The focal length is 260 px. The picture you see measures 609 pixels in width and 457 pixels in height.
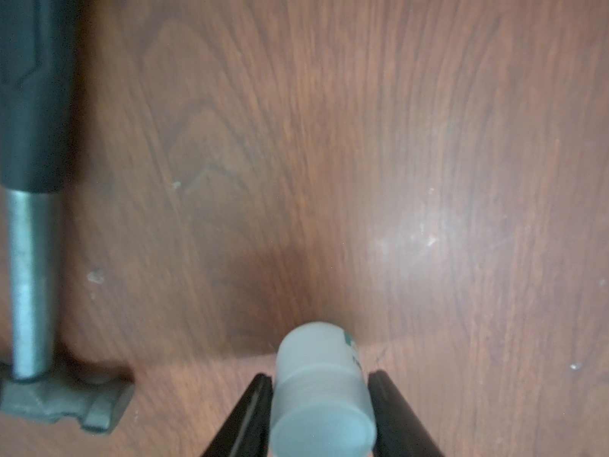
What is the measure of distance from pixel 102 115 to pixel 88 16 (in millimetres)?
22

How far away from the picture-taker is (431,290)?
100mm

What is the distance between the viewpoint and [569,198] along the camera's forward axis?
87 millimetres

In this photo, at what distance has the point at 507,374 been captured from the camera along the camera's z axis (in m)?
0.116

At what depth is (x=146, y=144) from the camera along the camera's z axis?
8.2 cm

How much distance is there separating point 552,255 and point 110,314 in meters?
0.174

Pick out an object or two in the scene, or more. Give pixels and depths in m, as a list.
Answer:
- hammer (30,198): 0.074 m
- white paint can (321,391): 0.073 m

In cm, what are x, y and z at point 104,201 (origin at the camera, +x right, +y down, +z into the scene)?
(-6.4, -0.8, 8.7)

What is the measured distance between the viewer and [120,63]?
0.074 meters

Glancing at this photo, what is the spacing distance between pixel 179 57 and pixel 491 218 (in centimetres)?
11.2

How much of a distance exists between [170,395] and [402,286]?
11.1 cm

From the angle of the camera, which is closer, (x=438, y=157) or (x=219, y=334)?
(x=438, y=157)

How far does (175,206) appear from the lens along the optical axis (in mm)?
88

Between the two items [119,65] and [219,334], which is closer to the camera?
[119,65]

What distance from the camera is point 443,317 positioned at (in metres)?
0.104

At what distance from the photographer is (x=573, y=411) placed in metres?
0.126

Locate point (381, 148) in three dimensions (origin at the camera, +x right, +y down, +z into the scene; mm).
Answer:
(25, -24, 82)
